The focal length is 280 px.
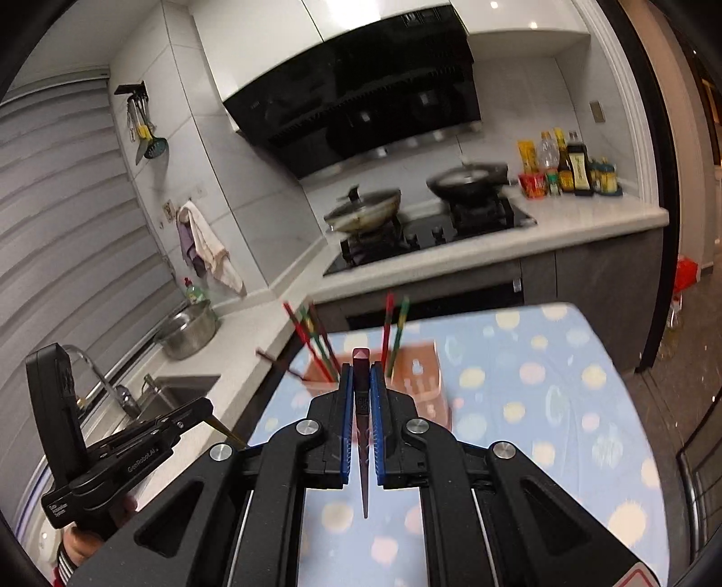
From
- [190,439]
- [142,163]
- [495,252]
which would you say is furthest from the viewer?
[142,163]

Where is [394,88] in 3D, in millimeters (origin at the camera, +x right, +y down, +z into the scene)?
(114, -778, 791)

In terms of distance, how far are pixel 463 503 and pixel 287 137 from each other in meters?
1.245

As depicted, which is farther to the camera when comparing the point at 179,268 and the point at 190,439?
the point at 179,268

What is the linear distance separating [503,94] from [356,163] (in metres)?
0.785

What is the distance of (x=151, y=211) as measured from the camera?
895 millimetres

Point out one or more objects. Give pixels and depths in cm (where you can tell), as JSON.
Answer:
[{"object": "thin yellowish chopstick", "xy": [225, 432]}, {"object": "dark red chopstick", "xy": [361, 406]}, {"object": "pink perforated holder", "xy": [422, 384], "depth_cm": 39.8}]

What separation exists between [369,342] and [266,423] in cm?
28.9

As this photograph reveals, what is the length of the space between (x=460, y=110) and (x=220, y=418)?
1293mm

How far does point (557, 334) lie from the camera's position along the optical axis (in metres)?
0.438

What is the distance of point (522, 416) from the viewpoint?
1.114ft

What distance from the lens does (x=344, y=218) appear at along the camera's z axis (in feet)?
3.174

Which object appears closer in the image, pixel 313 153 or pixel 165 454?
pixel 165 454

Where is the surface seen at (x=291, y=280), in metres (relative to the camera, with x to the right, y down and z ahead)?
(-0.279, -0.092, 1.076)

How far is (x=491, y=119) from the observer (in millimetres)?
960

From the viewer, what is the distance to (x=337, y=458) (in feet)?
0.228

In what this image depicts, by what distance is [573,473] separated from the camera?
0.226 m

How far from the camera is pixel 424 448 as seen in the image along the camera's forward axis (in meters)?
0.070
